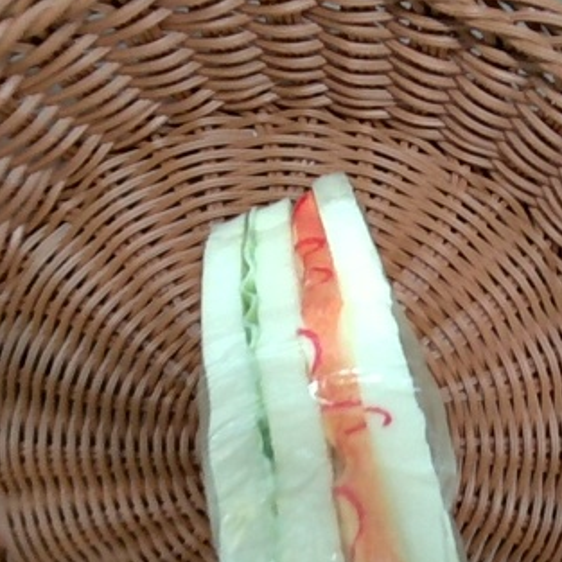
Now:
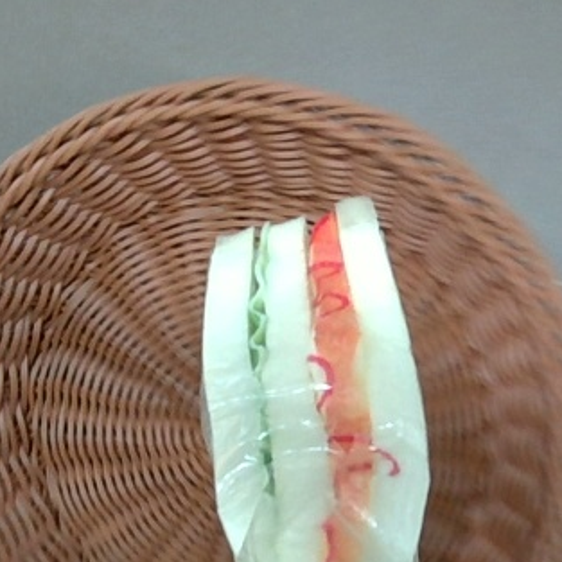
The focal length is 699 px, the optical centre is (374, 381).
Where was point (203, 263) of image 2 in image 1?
[228, 206]
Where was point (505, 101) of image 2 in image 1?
out of view
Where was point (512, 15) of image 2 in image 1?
out of view
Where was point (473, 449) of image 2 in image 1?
out of view
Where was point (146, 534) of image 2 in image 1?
out of view
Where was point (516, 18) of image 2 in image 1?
out of view
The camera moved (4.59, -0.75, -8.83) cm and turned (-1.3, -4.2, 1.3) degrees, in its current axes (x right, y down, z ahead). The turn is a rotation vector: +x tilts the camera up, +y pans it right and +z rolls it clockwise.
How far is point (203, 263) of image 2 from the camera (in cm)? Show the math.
In image 1: (228, 206)
Lens distortion: small
With the camera's turn undone = (228, 206) rotated by (1.3, 4.2, -1.3) degrees = (276, 194)
Disparity in x = 276 - 203 = 73 px
Pixels from centre = 276 - 374 = -98 px
Depth = (focal length × move right - pixels from centre × move ahead) / disparity = (699 × 4.59 - (-98) × (-8.83)) / 73 = (3208.41 - 865.34) / 73 = 2343.07 / 73 = 32.1 cm
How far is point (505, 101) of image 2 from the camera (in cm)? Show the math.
In image 1: out of view, so can't triangulate
Estimated depth ≈ 31.8 cm
